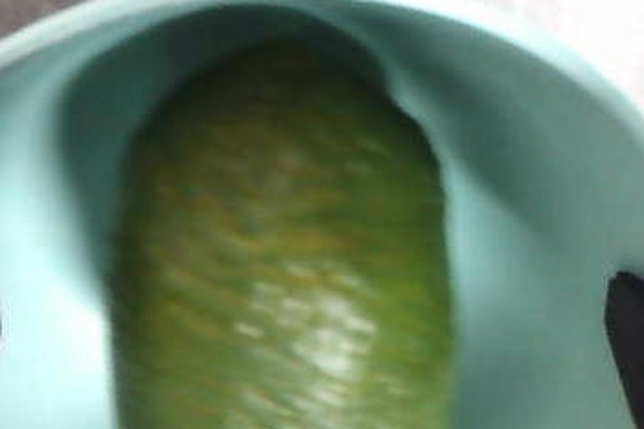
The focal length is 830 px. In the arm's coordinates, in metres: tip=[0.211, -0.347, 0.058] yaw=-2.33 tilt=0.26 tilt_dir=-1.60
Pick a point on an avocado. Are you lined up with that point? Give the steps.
Avocado: pixel (284, 282)
Spot straight below the gripper: (313, 301)
Error right in the picture ≈ -0.005 m
Error up in the picture ≈ 0.007 m
Picture right, in the arm's axes = (cos(yaw), sin(yaw)) = (cos(-2.33), sin(-2.33)) = (-0.688, -0.725)
Picture up, in the arm's axes = (-sin(yaw), cos(yaw)) = (0.725, -0.688)
Move = error right × picture right + error up × picture up = -0.005 × (-0.688, -0.725) + 0.007 × (0.725, -0.688) = (0.009, -0.001) m
Goal = tip + move = (0.211, -0.347) + (0.009, -0.001) = (0.220, -0.348) m
Distance to move = √(0.009² + (-0.001)²) = 0.009 m
Lined up (within 0.02 m)? 0.009 < 0.02, so yes
